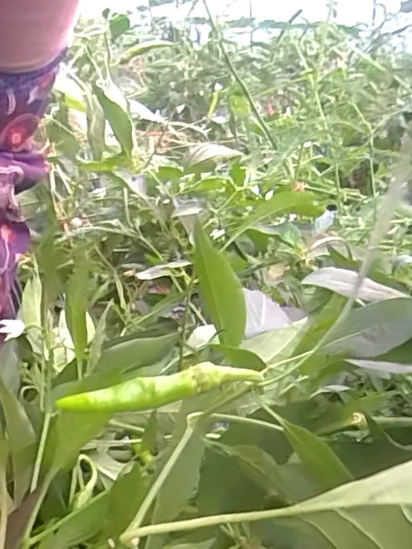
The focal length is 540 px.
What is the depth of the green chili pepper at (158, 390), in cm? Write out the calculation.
Edge pixels: (68, 410), (250, 369)
Physical size ≈ 5.3 cm
Size in pixels = √((250 - 68)² + (410 - 369)²) = 187 px
Depth = focal length · physical size / size in pixels = 540 · 5.3 / 187 = 15.3 cm
